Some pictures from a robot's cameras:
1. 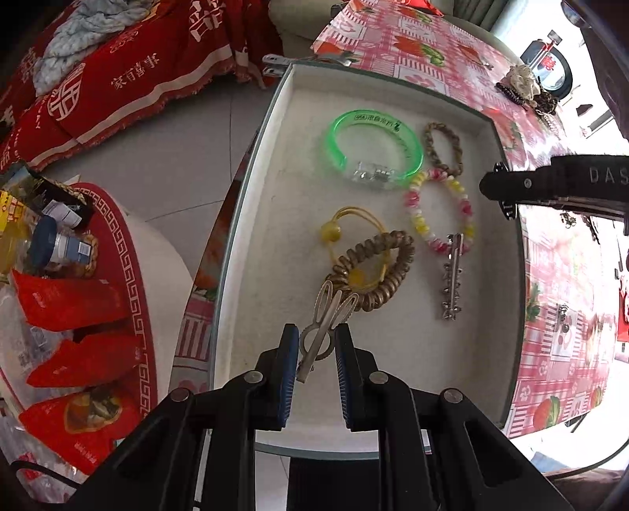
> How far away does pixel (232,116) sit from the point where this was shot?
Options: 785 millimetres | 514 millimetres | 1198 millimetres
785 millimetres
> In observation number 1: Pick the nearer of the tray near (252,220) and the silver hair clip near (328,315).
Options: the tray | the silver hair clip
the silver hair clip
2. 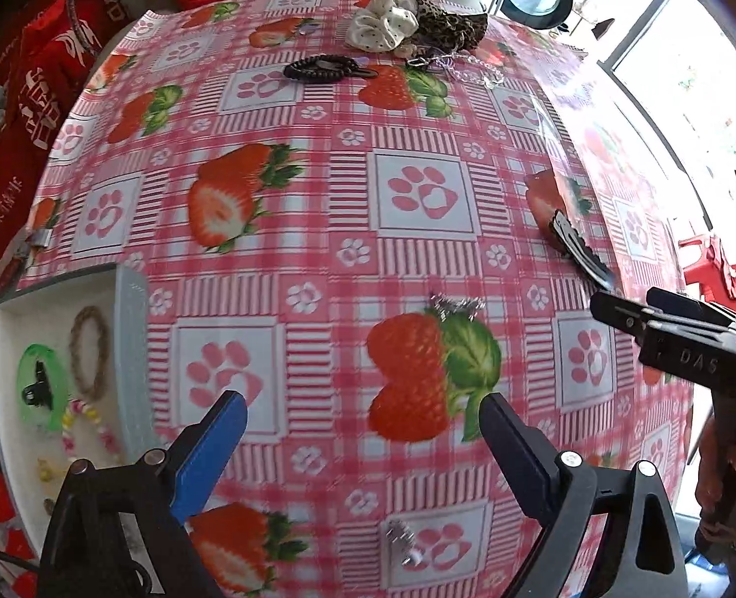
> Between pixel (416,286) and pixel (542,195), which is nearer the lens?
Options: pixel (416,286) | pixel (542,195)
pixel (416,286)
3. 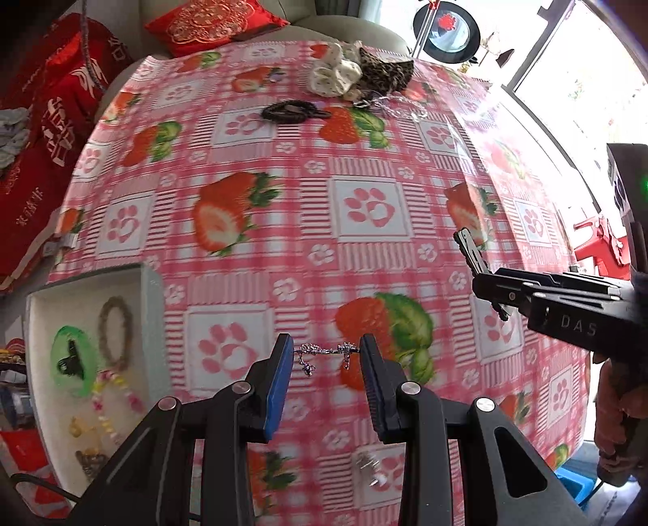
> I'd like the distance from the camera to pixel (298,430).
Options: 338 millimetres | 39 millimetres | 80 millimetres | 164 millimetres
164 millimetres
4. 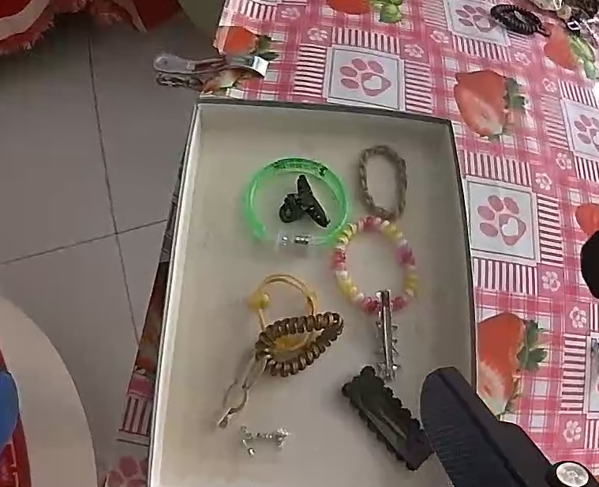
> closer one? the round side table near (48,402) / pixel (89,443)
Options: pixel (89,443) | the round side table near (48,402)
the round side table near (48,402)
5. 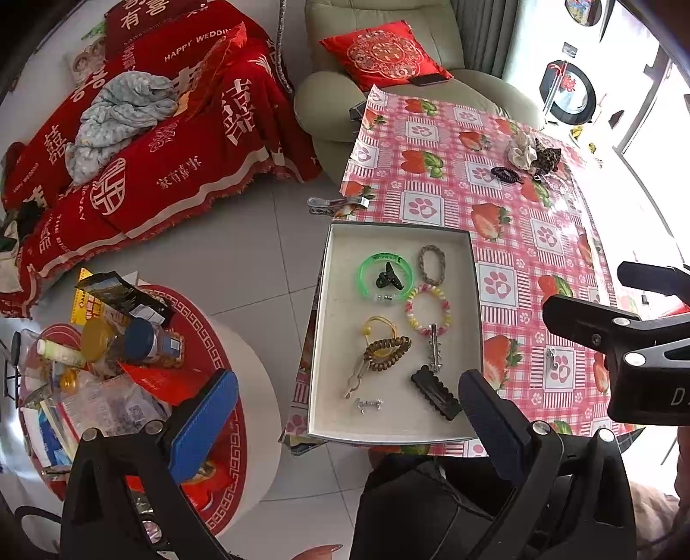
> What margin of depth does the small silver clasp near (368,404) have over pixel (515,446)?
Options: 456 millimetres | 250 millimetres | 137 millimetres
250 millimetres
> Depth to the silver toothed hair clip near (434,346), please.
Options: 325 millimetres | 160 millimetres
325 millimetres
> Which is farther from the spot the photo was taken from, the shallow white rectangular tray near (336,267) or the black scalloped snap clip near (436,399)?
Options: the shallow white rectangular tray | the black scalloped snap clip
the shallow white rectangular tray
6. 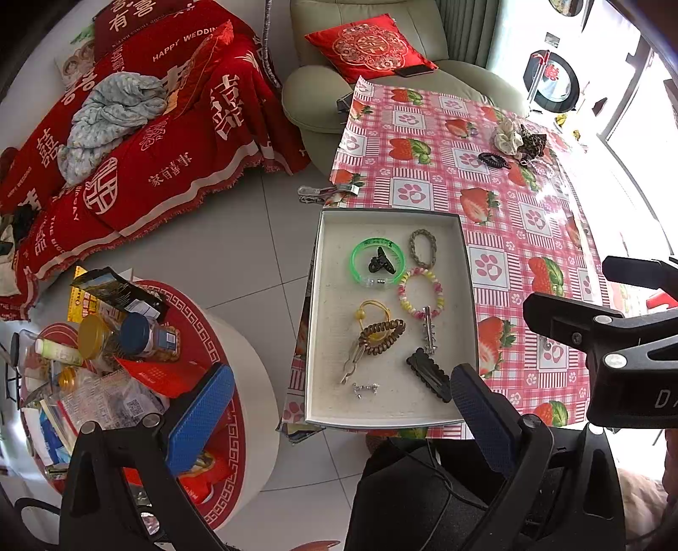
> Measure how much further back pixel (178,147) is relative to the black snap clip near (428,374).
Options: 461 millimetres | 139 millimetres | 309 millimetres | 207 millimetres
461 millimetres
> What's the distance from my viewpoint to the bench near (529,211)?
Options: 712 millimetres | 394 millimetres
394 millimetres
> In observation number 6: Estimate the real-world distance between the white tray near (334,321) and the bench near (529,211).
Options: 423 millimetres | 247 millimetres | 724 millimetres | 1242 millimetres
423 millimetres
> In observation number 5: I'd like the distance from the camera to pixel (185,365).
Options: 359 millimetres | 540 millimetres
540 millimetres
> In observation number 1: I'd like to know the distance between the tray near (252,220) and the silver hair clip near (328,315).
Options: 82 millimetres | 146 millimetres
82 millimetres
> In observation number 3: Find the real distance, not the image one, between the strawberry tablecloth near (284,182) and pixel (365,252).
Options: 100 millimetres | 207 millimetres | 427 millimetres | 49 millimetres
100 millimetres
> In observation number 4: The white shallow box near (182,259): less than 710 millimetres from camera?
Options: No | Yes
Yes
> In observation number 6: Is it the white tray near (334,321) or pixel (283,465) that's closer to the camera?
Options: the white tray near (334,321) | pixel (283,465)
the white tray near (334,321)
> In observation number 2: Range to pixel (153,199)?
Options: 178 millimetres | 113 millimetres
178 millimetres
